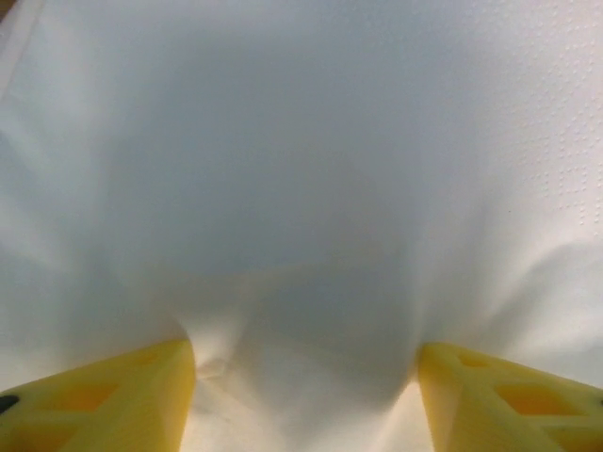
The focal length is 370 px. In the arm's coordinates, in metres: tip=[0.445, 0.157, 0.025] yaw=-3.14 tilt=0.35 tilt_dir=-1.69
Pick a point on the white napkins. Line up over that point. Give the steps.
White napkins: at (301, 169)
Spot straight below the gripper: (306, 360)
Offset right in the picture ≈ -0.001 m
Offset up in the picture ≈ 0.048 m
Picture right, in the arm's axes = (cos(yaw), sin(yaw)) = (cos(-3.14), sin(-3.14)) = (-1.000, -0.002)
Picture up, in the arm's axes = (-sin(yaw), cos(yaw)) = (0.002, -1.000)
Move = offset right × picture right + offset up × picture up = -0.001 × (-1.000, -0.002) + 0.048 × (0.002, -1.000) = (0.001, -0.048) m
Goal = tip + move = (0.445, 0.157) + (0.001, -0.048) = (0.446, 0.109) m
Length of the move = √(0.001² + (-0.048)²) = 0.048 m
Already lined up (within 0.02 m)? 0.048 ≥ 0.02, so no
